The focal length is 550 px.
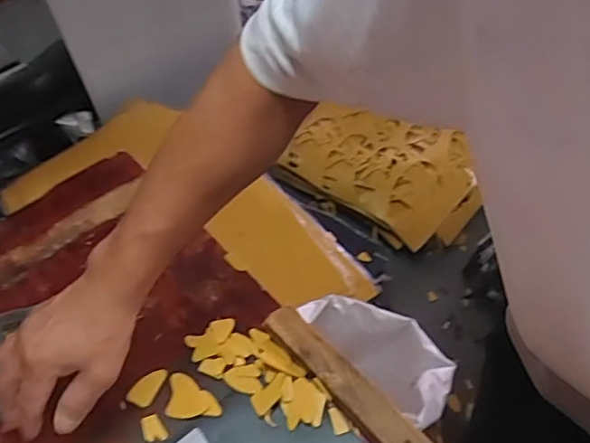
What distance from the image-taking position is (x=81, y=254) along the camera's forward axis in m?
0.651

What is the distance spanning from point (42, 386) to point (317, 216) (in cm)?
100.4

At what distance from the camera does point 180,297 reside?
1.976ft

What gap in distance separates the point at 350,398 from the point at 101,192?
430mm

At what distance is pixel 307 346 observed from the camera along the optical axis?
53.3 centimetres

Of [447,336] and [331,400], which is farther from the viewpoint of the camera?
[447,336]

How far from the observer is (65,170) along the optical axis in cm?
162.4

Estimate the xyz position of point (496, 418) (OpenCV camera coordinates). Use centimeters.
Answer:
(37.6, 36.7, 103.0)

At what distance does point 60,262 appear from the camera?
647mm

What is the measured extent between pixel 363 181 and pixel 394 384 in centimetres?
72.4

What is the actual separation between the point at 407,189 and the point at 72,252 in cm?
107.2

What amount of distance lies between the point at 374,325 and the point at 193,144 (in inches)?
29.63

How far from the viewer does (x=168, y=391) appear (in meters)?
0.535

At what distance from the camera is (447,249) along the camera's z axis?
5.371 feet

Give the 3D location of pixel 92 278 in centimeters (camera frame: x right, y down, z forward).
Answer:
(-16.6, 4.7, 45.4)

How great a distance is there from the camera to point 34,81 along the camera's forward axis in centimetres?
196.4

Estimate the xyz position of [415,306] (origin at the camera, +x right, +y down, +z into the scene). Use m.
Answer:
(0.336, 0.236, 1.545)

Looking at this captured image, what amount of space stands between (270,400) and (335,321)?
0.556 metres

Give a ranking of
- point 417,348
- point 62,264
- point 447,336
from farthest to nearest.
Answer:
1. point 447,336
2. point 417,348
3. point 62,264

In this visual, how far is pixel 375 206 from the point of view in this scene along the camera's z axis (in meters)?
1.545

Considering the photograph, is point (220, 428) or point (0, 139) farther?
point (0, 139)

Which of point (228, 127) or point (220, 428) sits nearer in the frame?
point (228, 127)

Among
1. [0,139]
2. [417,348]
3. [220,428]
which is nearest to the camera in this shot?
[220,428]
